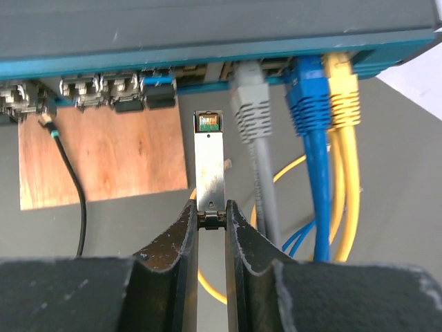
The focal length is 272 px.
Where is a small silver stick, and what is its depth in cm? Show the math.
Location: (209, 166)
Edges: (208, 111), (211, 214)
Span in the image = √((211 - 208)² + (214 - 111)²) = 103 px
Physical span ≈ 4.8 cm
Depth = focal length × physical span / span in the image = 272 × 4.8 / 103 = 12.7 cm
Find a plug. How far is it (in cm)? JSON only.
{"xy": [44, 121], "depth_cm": 37.2}
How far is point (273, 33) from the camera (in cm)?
10.4
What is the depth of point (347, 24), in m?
0.11
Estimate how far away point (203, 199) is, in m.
0.13
